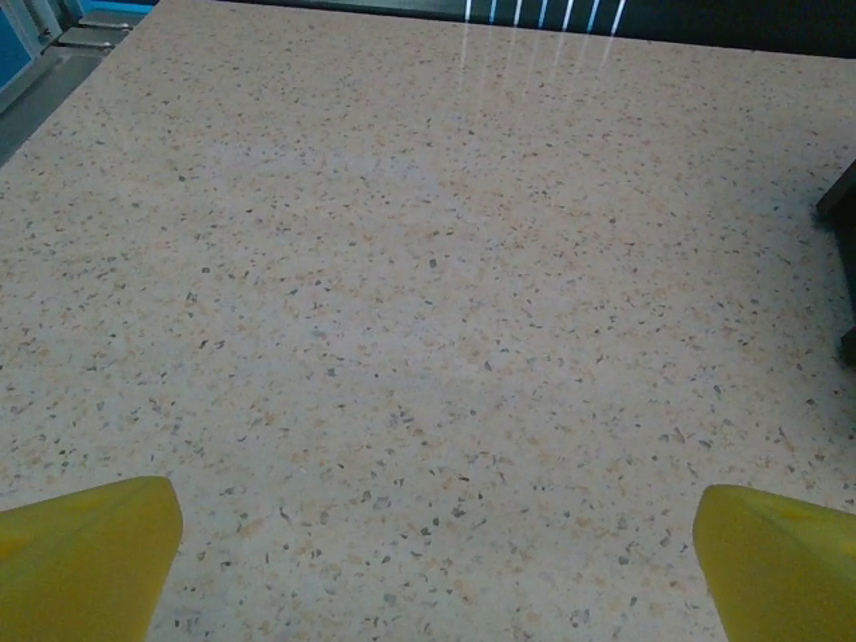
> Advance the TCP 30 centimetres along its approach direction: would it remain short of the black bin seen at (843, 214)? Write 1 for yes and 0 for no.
0
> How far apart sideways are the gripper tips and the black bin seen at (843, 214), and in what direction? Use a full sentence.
The lateral offset of the black bin seen at (843, 214) from the gripper fingertips is 20.4 centimetres right.
